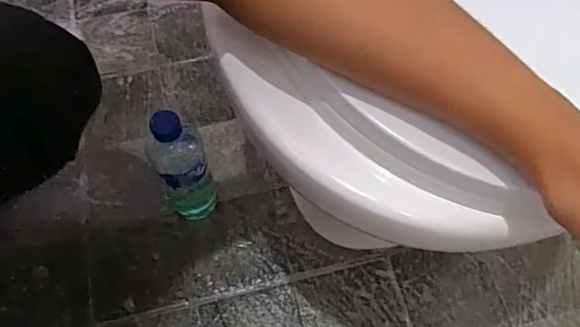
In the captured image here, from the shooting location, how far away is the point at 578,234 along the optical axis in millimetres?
227

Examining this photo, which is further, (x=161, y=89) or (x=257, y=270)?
(x=161, y=89)

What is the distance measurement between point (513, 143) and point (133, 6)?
800 millimetres

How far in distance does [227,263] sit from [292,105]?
1.301ft

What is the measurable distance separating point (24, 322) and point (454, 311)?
0.561 metres

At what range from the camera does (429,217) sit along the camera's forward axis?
0.295 m

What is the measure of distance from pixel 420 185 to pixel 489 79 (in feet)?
0.269

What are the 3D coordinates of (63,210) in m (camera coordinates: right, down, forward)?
(-0.327, 0.069, 0.696)

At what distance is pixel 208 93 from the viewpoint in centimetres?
79.0

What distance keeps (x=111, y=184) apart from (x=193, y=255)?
17.3 cm

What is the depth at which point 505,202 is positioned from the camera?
0.282 meters

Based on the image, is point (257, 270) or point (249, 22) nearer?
point (249, 22)

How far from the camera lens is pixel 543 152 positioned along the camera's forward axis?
0.233 m

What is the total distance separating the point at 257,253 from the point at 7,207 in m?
0.364

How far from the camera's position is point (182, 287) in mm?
656

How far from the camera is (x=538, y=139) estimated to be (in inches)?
9.19

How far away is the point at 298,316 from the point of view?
25.20 inches

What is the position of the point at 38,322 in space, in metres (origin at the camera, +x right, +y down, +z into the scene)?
(-0.323, 0.204, 0.617)

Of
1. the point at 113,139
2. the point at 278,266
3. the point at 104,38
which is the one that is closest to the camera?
the point at 278,266

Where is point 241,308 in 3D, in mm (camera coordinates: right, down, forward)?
(-64, 194, 643)

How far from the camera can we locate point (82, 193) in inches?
27.98

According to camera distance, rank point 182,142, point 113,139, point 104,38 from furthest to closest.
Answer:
point 104,38
point 113,139
point 182,142

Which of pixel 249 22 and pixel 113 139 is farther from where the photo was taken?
pixel 113 139
